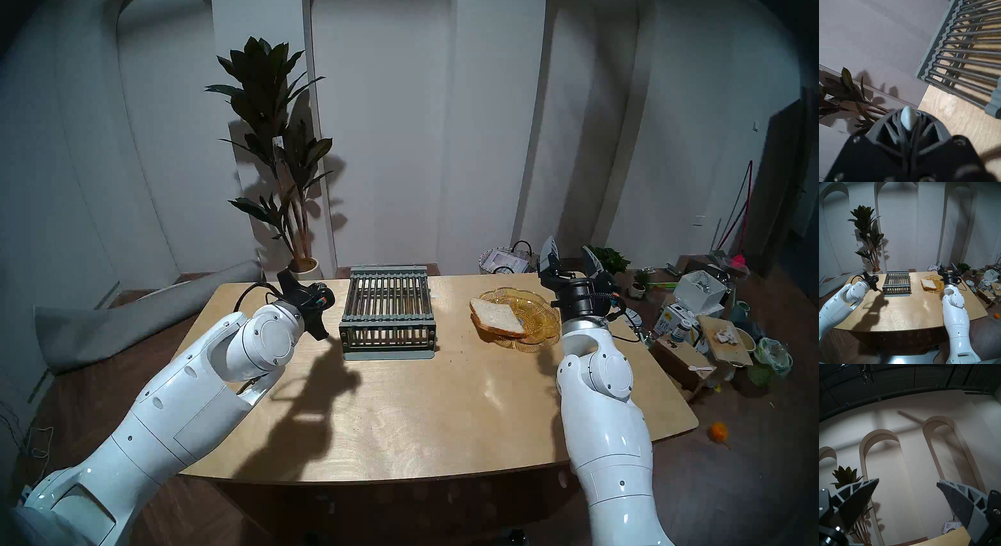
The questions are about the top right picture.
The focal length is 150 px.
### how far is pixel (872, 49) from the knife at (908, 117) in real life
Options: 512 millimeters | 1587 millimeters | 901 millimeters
1587 millimeters

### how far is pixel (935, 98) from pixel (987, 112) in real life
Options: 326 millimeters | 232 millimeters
232 millimeters

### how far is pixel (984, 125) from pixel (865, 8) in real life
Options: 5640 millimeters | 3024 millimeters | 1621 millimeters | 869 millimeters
1621 millimeters

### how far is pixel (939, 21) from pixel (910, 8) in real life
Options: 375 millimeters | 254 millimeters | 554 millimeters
375 millimeters

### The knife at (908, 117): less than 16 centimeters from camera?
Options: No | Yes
Yes

